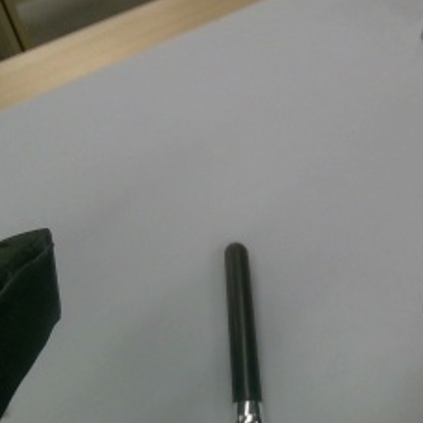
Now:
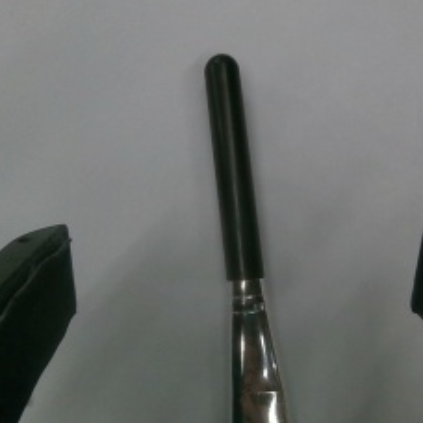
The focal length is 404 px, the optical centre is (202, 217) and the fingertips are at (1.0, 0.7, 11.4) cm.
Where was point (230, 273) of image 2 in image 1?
[235, 396]
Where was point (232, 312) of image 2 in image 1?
out of view
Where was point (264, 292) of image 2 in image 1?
[261, 412]
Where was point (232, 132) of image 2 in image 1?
[241, 292]
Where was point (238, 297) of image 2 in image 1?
[241, 416]
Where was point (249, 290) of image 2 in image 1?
[250, 409]
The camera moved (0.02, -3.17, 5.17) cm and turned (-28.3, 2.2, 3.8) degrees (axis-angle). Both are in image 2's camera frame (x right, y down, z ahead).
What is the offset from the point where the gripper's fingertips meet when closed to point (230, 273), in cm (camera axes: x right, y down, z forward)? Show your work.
Same point in image 1: (235, 396)
Lens distortion: small
Without the rotation = (235, 396) rotated by (28.3, -2.2, -3.8) degrees = (221, 184)
Disparity in y = 184 - 273 = -89 px
Pixels from centre = 184 - 217 = -33 px
Depth = (focal length * move down - pixels from centre * move ahead) / disparity = (404 * (-3.17) - (-33) * 5.17) / (-89) = (-1280.68 - (-170.61)) / (-89) = -1110.07 / (-89) = 12.5 cm
Right of the camera = (x - centre x) * depth / focal length = (230 - 202) * 12.5 / 404 = 0.9 cm
Down from the camera = (y - centre y) * depth / focal length = (273 - 217) * 12.5 / 404 = 1.7 cm
From the fingertips = (right, down, depth) - fingertips = (0.9, 1.7, 12.5) - (1.0, 0.7, 11.4) = (-0.1, 1.0, 1.1) cm
If I closed now, would that point be between the fingertips? maybe
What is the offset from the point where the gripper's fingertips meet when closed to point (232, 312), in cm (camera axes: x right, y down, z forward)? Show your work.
Same point in image 1: out of view, so can't triangulate
Depth by eye: about 12.6 cm
Right of the camera = (x - centre x) * depth / focal length = (232 - 202) * 12.6 / 404 = 0.9 cm
Down from the camera = (y - centre y) * depth / focal length = (312 - 217) * 12.6 / 404 = 3.0 cm
From the fingertips = (right, down, depth) - fingertips = (0.9, 3.0, 12.6) - (1.0, 0.7, 11.4) = (-0.1, 2.3, 1.2) cm
If I closed now, would that point be between the fingertips? no
